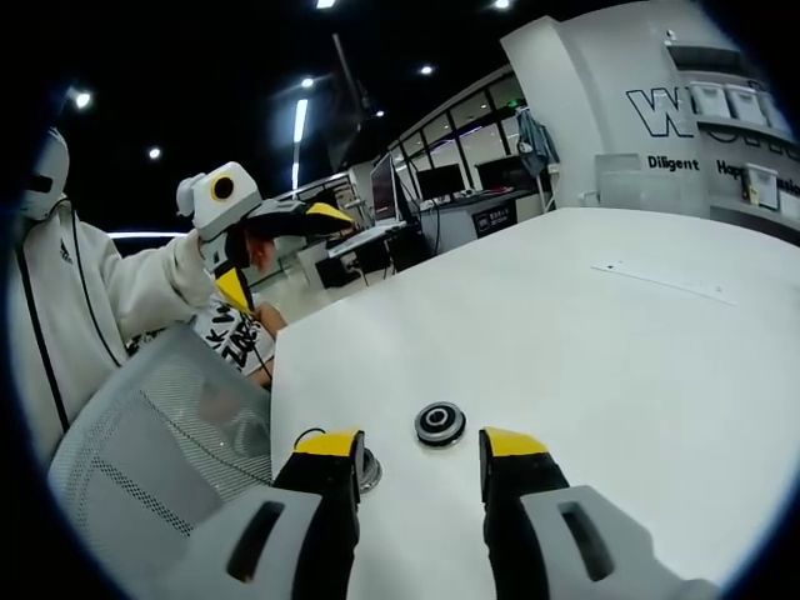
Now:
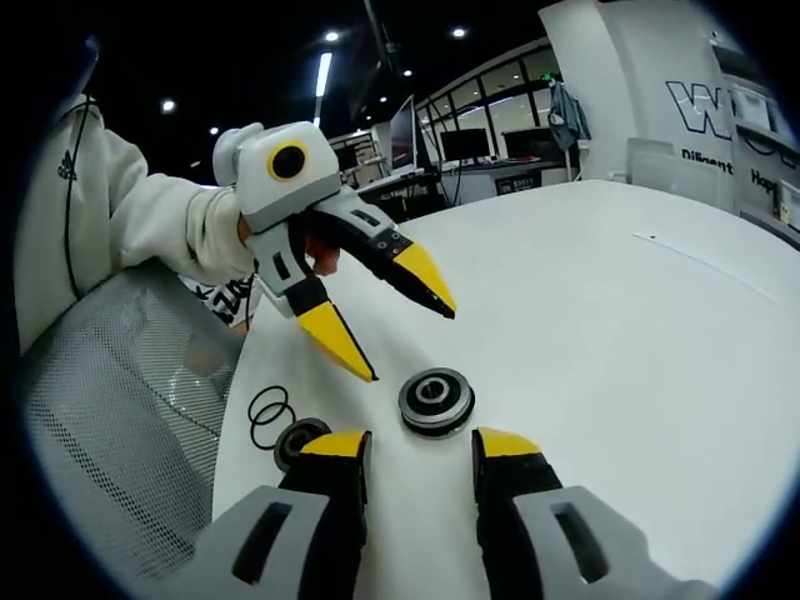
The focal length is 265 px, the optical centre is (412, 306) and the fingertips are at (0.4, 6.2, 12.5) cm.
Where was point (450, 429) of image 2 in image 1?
[450, 441]
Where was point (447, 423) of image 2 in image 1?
[448, 436]
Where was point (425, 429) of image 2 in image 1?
[434, 442]
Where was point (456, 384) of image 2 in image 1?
[453, 412]
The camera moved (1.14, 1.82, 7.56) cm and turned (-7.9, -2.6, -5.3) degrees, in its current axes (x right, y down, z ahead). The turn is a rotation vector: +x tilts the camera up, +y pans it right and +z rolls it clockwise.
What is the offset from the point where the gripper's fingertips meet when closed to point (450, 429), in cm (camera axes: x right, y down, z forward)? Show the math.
Match in image 1: (450, 441)
Lens distortion: too large to triangulate
Depth ≈ 13.2 cm
Right of the camera ≈ 2.1 cm
Down from the camera ≈ 6.7 cm
Offset = (right, down, depth) - fingertips = (2.1, 6.7, 13.2) - (0.4, 6.2, 12.5) = (1.7, 0.5, 0.7) cm
Between the fingers? maybe
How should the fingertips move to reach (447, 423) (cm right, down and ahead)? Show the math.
Match in image 1: (448, 436)
Lens distortion: too large to triangulate
Depth ≈ 12.8 cm
Right of the camera ≈ 1.8 cm
Down from the camera ≈ 6.1 cm
Offset = (right, down, depth) - fingertips = (1.8, 6.1, 12.8) - (0.4, 6.2, 12.5) = (1.4, -0.1, 0.3) cm
Between the fingers? yes
